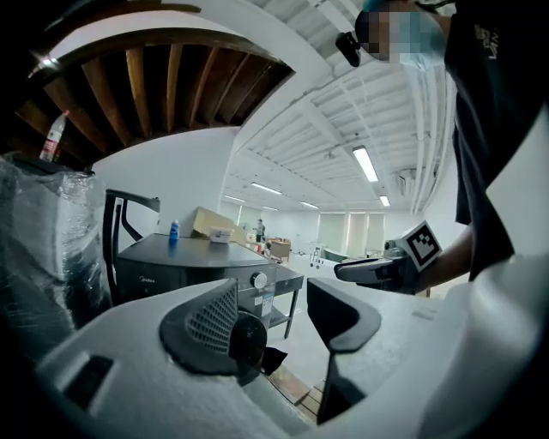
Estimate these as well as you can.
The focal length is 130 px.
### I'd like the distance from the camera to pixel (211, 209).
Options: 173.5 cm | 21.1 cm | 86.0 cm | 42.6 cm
173.5 cm

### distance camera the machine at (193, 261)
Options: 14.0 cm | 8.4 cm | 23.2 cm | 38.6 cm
38.6 cm

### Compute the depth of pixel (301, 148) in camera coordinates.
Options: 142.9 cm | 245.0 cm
245.0 cm

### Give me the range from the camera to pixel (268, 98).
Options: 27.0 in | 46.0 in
46.0 in

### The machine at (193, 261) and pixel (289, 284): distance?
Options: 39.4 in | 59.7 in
39.4 in

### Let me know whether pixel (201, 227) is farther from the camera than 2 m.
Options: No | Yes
No

